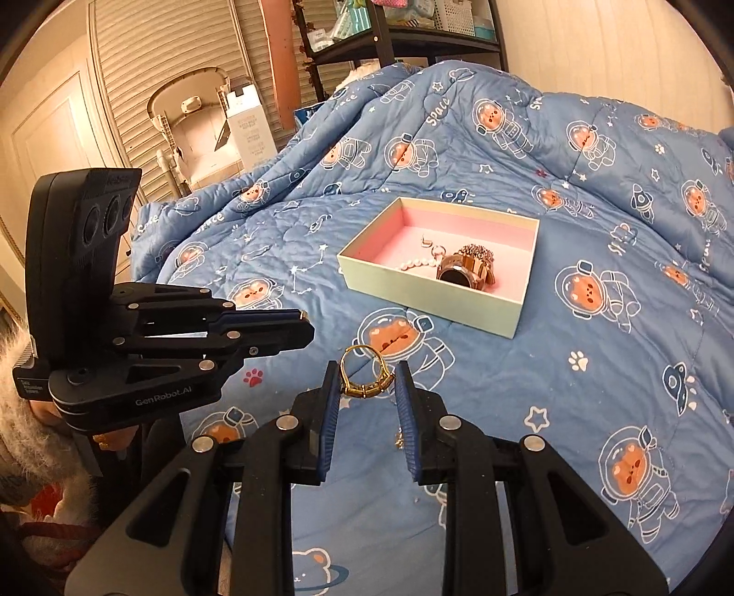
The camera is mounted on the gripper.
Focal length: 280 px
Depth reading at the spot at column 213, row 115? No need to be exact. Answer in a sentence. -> It's about 116 centimeters away.
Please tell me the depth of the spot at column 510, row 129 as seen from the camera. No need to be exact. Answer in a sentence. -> Its depth is about 41 centimeters.
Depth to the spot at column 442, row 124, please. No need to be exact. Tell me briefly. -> Estimated at 46 centimeters.
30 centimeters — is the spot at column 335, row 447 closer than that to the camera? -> Yes.
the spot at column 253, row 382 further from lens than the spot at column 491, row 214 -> No.
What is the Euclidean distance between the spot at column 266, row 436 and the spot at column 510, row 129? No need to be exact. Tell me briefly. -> About 57 centimeters apart.
